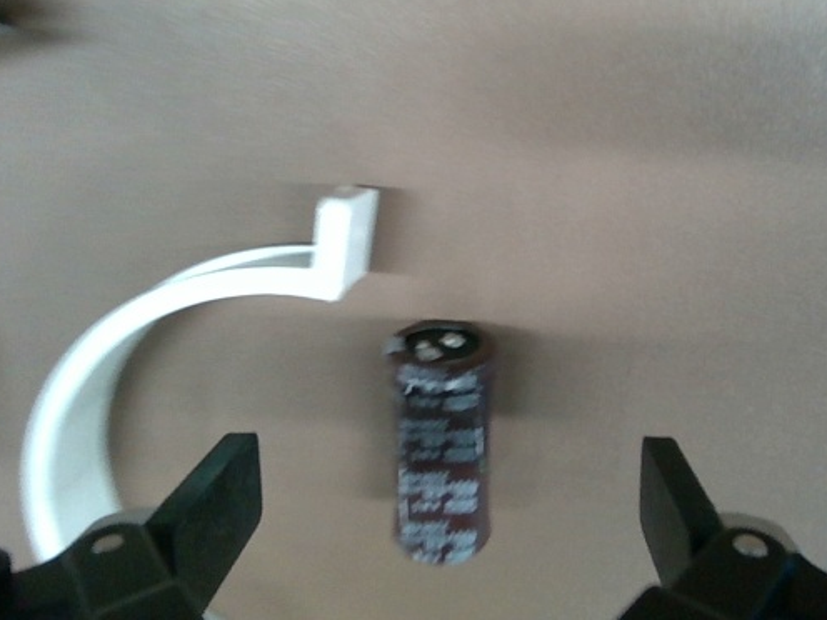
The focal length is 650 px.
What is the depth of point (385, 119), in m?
0.17
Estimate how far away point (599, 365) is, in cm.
19.0
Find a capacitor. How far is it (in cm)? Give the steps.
Pixel: (441, 440)
Edge pixels: (440, 320), (440, 564)
Apparent span = 564 − 320 = 244 px
Physical span ≈ 6.7 cm
Distance from the camera = focal length × physical span / apparent span = 650 × 6.7 / 244 = 17.8 cm
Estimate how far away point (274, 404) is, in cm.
20.0
